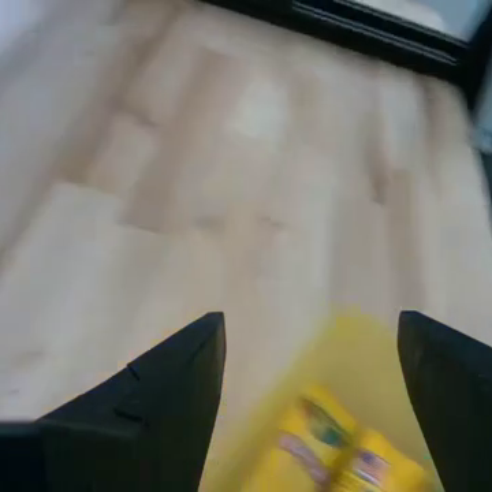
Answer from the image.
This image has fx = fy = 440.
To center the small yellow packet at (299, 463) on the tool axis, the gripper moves 0.1 cm to the right and 10.7 cm down.
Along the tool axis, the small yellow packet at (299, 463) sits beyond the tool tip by 6.2 cm.
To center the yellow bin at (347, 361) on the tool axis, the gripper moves 3.1 cm to the right and 8.8 cm down.
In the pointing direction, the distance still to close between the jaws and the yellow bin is 11.6 cm.
